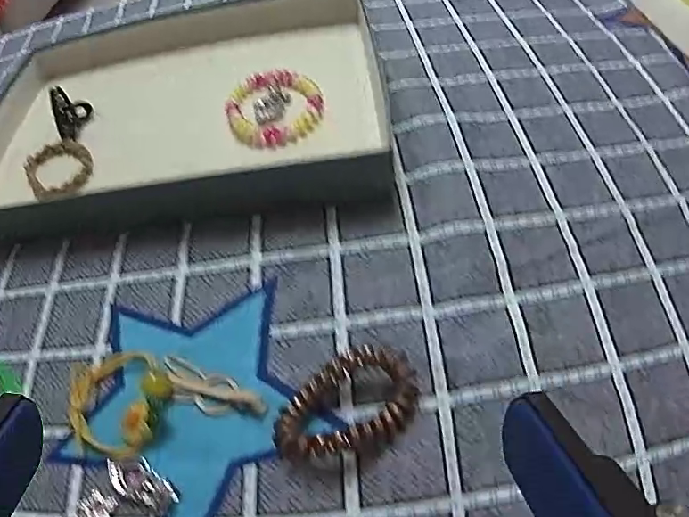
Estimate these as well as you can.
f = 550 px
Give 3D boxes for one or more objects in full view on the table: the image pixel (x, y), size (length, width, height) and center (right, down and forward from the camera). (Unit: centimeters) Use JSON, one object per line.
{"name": "brown beaded bracelet", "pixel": [291, 439], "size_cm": [5.9, 3.7, 1.5], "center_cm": [0.1, 5.9, 21.0]}

